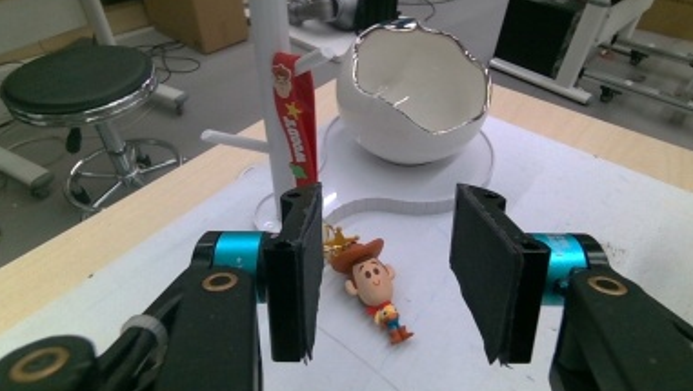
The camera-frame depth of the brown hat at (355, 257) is 268 mm.
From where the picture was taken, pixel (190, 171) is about 396 mm away.
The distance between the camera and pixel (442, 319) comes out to 267 mm.
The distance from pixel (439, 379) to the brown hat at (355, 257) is 91 mm.
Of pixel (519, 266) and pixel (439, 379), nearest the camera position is pixel (519, 266).
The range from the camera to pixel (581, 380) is 67 mm.
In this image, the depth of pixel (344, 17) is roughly 2122 mm.
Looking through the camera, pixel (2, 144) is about 1421 mm away.
